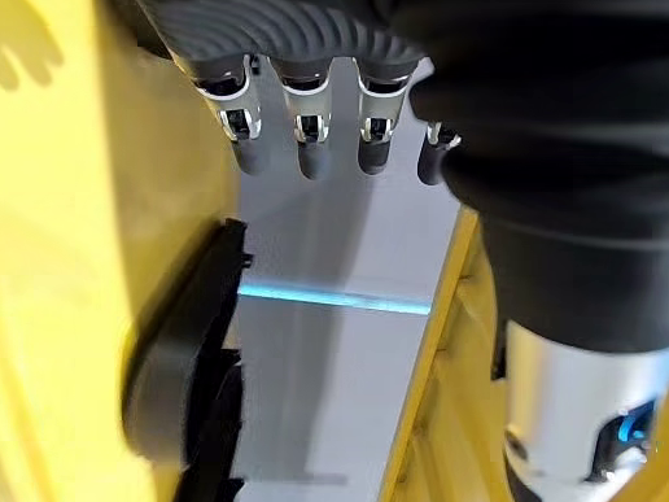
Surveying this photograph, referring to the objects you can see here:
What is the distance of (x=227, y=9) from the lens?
81 mm

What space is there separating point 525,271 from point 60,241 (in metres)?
0.175

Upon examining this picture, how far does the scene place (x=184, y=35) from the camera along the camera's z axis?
0.297 feet

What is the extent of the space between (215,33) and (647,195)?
84 mm

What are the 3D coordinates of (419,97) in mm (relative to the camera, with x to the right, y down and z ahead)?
(14, -25, 68)

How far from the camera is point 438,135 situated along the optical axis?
0.176 m

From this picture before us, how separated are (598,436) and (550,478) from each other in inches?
0.53

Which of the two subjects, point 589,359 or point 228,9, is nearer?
point 589,359

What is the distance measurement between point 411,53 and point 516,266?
0.064 metres

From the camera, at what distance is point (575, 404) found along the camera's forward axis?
62 mm

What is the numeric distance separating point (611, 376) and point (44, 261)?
182 mm

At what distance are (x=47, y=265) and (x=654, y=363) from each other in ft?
0.619

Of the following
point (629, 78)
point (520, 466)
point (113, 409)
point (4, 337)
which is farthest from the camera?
point (113, 409)

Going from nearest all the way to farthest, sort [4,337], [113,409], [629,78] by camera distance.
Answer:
[629,78]
[4,337]
[113,409]

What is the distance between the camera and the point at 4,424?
5.87 inches

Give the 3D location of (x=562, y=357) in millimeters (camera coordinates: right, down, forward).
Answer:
(34, 16, 60)

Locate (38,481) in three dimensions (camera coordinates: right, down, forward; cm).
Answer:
(-12.7, 9.9, 16.8)

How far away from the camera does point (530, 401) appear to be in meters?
0.067

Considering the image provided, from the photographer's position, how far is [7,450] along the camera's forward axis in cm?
15.3

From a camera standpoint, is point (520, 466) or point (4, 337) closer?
point (520, 466)

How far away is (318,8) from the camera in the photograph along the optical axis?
0.079 metres

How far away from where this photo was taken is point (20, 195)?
14.0 centimetres

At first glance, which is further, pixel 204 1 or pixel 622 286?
pixel 204 1
